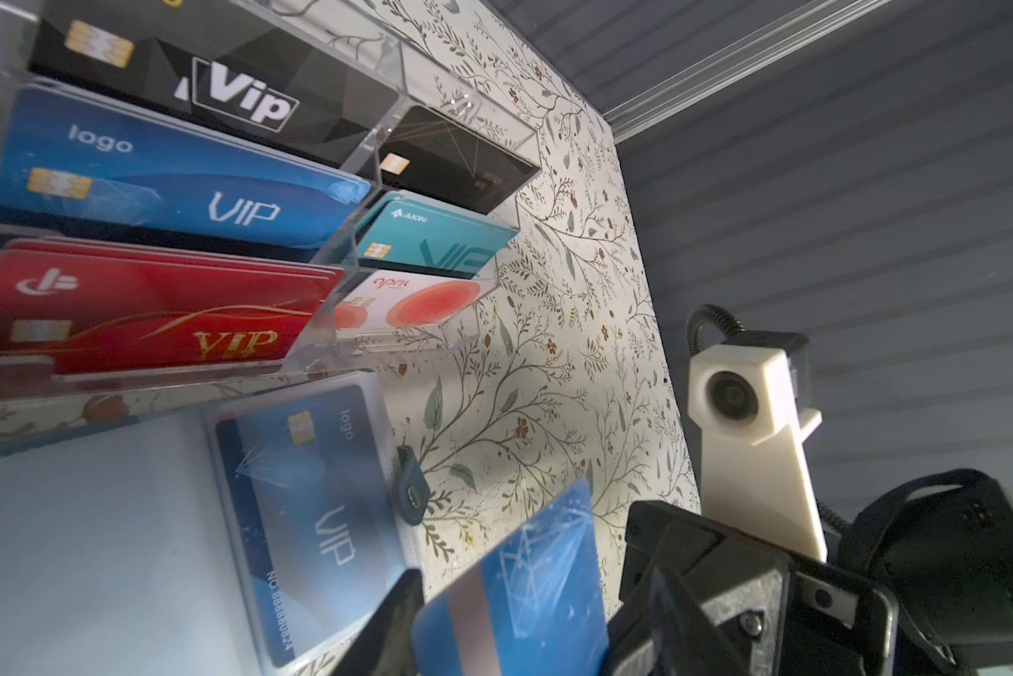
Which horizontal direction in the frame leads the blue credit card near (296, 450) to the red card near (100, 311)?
left

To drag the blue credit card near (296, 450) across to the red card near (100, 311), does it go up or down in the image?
up

